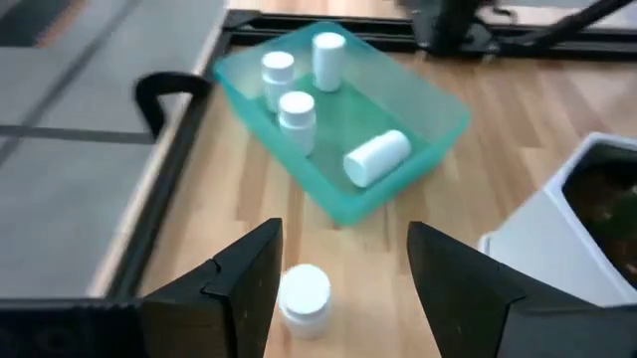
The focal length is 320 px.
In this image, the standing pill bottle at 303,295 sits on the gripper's left.
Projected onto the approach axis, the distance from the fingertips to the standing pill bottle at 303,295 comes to 89 mm.
